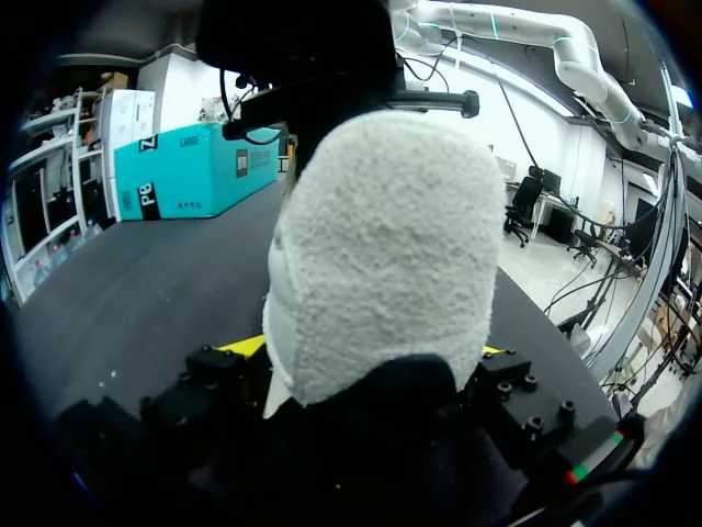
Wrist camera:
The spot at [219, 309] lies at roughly 14.7 centimetres from the camera.
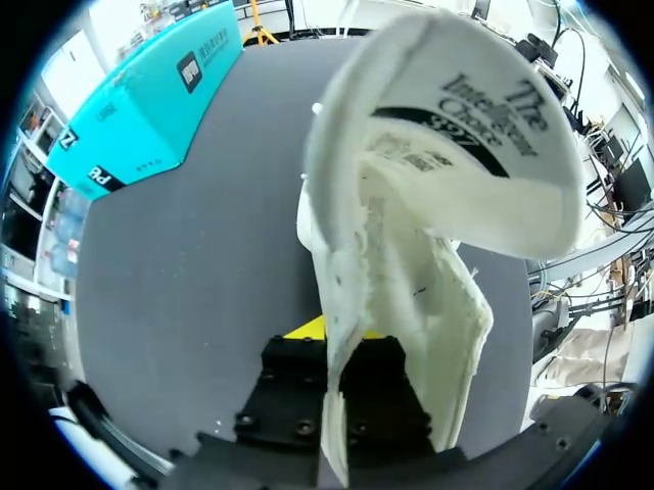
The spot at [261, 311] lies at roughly 16.6 centimetres from the camera.
